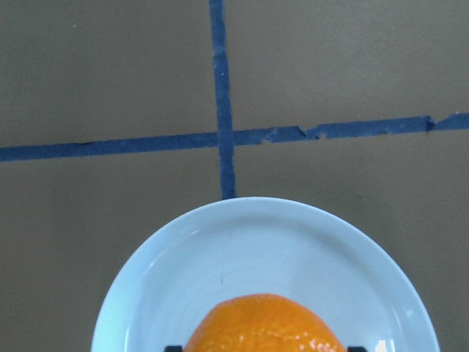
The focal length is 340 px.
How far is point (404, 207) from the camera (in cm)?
20.2
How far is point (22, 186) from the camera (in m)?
0.228
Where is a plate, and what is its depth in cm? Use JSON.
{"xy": [237, 247], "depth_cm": 20.1}
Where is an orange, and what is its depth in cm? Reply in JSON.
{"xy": [254, 323], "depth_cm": 16.1}
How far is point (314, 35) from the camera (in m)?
0.221
